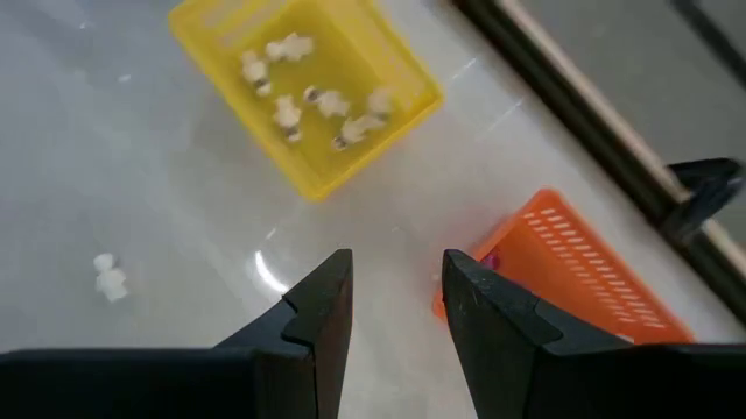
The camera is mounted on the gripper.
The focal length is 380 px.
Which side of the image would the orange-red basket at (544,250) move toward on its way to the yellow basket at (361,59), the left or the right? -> Left
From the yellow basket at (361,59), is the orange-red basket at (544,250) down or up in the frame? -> Down
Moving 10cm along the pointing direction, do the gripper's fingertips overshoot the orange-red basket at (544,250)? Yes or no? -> No
